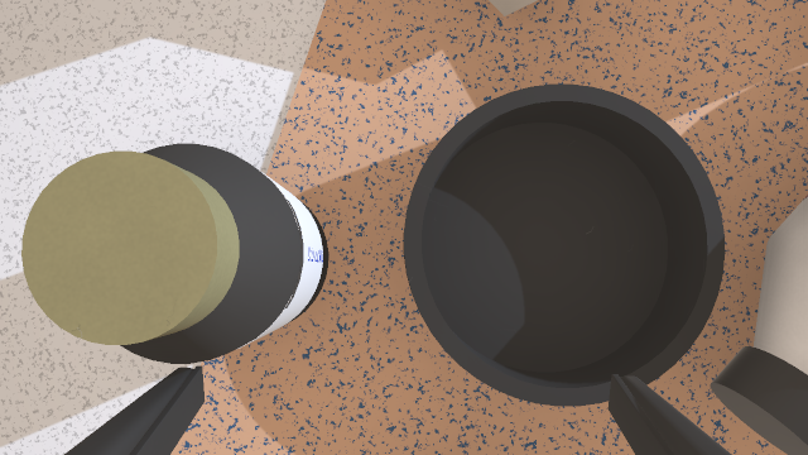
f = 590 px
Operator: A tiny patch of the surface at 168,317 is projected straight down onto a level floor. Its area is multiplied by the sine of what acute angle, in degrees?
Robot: 90
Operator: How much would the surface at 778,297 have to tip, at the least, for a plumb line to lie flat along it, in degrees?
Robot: 3
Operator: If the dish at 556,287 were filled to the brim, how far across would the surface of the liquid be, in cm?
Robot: 8
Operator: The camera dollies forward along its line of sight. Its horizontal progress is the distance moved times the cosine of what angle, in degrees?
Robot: 86
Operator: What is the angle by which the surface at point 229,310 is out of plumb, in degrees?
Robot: 27
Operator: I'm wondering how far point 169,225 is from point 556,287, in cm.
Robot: 12
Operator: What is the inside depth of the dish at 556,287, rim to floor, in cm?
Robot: 2
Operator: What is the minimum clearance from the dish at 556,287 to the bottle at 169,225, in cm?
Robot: 2
